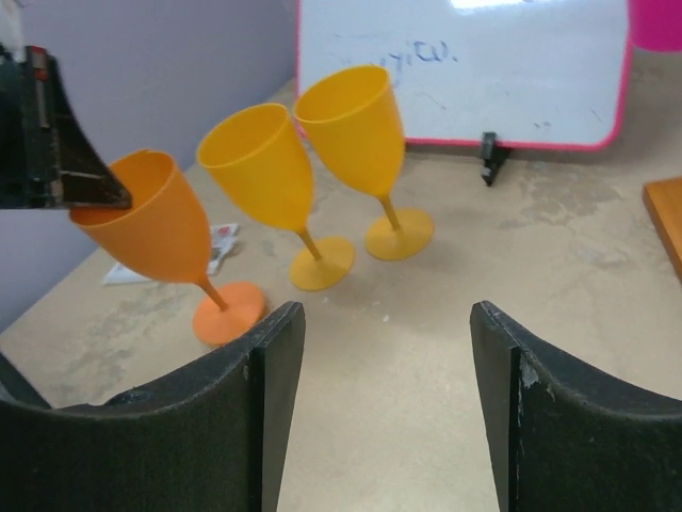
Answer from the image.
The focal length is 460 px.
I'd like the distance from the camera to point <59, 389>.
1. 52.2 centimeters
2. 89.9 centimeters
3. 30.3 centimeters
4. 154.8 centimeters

1. 52.2 centimeters

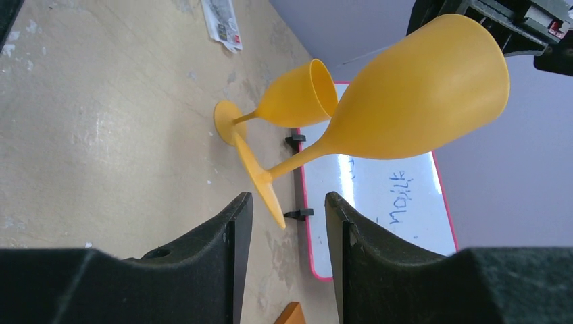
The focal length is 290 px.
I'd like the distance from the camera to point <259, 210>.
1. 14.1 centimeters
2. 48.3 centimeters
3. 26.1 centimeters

2. 48.3 centimeters

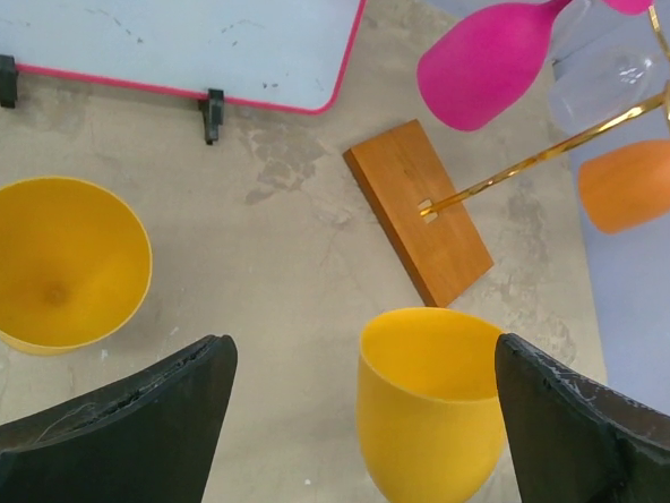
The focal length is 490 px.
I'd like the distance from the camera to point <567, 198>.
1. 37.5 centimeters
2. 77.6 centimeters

2. 77.6 centimeters

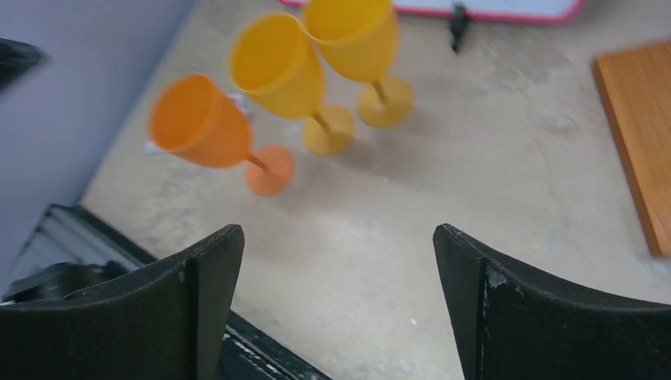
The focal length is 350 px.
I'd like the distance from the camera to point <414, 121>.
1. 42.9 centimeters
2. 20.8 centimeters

1. 42.9 centimeters

